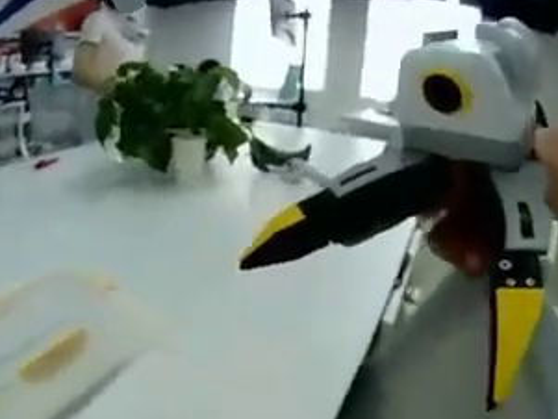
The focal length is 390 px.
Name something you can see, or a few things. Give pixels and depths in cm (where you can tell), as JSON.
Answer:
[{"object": "big white table", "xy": [215, 390], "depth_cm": 31.3}, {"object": "potted plant", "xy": [169, 114], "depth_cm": 81.7}, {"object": "clear plastic container", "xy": [21, 356]}]

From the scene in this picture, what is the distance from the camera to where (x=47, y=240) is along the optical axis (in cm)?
56.8

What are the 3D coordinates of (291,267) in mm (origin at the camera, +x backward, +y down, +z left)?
(-550, 82, -18)

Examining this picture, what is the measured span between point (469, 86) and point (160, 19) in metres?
7.253

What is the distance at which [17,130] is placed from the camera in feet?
8.449

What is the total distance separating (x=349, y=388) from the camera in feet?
1.091

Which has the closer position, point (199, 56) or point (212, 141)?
point (212, 141)

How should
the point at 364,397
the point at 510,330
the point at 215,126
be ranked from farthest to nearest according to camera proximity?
the point at 215,126
the point at 364,397
the point at 510,330

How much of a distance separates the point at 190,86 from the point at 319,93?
4.923 m

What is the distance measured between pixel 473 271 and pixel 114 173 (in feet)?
3.075

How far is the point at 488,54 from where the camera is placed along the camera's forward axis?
6.93 inches

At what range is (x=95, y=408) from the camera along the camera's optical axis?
0.887 ft

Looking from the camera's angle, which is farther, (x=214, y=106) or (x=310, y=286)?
(x=214, y=106)

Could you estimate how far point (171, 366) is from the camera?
335mm

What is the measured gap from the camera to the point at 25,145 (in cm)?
264.9

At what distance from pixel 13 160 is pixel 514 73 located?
10.767 feet

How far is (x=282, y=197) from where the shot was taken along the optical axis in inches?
33.86

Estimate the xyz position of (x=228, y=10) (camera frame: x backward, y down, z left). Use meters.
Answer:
(-5.770, -3.260, 0.755)
